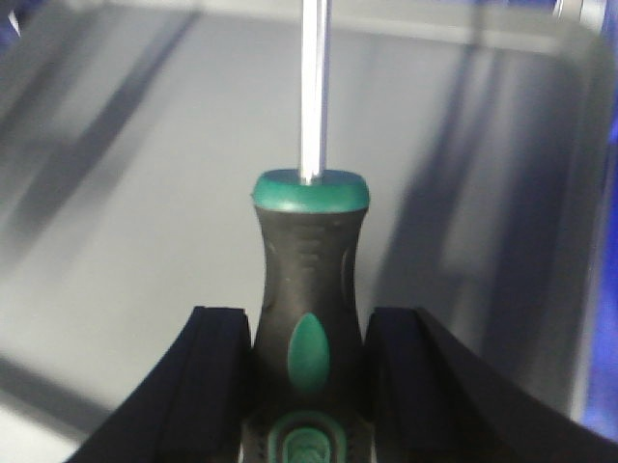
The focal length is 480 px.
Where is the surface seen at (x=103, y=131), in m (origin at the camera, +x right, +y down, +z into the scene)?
(-0.113, -0.047, 0.266)

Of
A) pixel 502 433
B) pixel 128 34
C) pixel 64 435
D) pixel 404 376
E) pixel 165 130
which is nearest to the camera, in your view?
pixel 502 433

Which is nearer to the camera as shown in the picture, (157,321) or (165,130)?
(157,321)

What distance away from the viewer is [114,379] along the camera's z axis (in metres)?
0.204

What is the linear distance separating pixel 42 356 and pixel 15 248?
0.062 m

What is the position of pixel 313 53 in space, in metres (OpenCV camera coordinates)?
(0.001, -0.033, 0.098)

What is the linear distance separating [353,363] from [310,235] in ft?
0.095

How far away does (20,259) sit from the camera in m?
0.241

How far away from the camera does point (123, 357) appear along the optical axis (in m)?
0.208

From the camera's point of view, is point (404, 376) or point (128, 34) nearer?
point (404, 376)

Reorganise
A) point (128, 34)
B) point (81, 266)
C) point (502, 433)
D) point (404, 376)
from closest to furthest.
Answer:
point (502, 433) < point (404, 376) < point (81, 266) < point (128, 34)

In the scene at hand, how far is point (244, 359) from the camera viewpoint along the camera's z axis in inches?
3.98

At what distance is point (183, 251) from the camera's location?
22.5cm

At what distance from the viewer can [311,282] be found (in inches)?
3.82

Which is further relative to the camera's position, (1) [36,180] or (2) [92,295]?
(1) [36,180]

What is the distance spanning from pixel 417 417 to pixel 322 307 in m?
0.028

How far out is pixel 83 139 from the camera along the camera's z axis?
0.874 ft

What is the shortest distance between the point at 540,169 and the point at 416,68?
80 millimetres

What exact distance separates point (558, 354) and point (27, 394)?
0.688 feet

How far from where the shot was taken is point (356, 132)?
0.767ft

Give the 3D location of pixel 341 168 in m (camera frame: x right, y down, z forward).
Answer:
(0.016, -0.023, 0.227)

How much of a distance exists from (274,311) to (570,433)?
2.20 inches

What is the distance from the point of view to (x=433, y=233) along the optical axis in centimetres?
20.3
